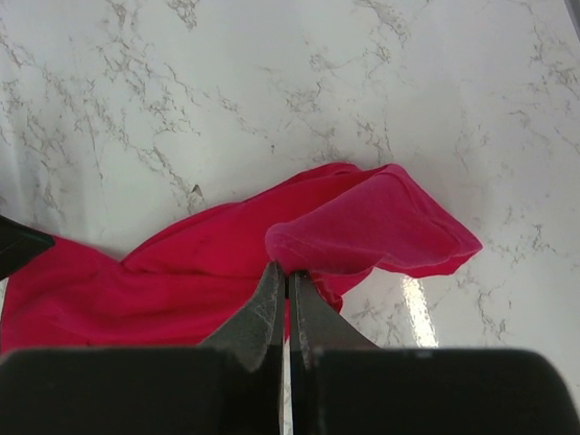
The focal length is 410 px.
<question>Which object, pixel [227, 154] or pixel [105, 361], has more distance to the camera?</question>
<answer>pixel [227, 154]</answer>
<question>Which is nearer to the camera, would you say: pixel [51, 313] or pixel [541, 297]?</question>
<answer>pixel [541, 297]</answer>
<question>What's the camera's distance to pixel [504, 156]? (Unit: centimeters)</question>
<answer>approximately 38.6 cm</answer>
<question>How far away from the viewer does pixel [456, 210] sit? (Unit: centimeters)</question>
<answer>approximately 39.1 cm</answer>
